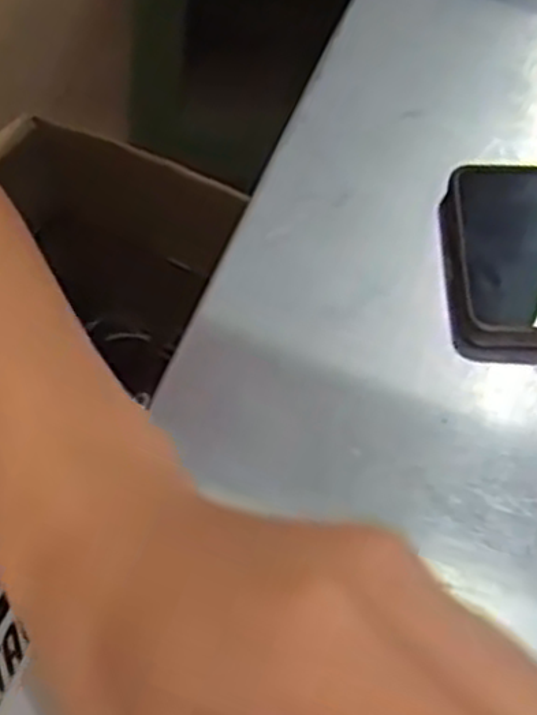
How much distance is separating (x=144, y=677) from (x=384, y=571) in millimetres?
55

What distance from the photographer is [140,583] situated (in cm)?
21.7

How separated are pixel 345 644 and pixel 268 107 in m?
1.14

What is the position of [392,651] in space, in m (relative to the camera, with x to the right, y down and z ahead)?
(0.025, 0.059, 0.196)

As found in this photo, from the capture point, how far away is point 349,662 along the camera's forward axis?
19.3 cm

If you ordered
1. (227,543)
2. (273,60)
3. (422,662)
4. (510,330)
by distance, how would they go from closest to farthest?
(422,662)
(227,543)
(510,330)
(273,60)

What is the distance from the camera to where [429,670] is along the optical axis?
7.76 inches

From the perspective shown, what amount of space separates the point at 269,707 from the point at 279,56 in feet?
3.46

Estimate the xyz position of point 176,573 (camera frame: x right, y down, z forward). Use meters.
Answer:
(-0.020, 0.047, 0.214)

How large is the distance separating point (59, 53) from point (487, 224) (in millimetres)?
1852

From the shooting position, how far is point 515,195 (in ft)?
1.19

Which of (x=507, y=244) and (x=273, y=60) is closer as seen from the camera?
(x=507, y=244)

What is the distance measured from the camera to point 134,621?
211mm

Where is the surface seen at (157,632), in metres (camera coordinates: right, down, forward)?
(-0.023, 0.057, 0.206)

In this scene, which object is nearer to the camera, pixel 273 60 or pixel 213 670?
pixel 213 670

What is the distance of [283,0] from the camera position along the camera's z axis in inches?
41.46

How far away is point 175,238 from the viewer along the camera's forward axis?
0.95 meters

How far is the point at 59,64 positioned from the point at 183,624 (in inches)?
78.81

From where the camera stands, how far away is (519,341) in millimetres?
336

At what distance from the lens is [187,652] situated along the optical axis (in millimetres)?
200

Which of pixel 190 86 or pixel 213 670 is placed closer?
pixel 213 670

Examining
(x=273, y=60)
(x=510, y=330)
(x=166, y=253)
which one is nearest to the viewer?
(x=510, y=330)

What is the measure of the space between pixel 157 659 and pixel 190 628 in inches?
0.44
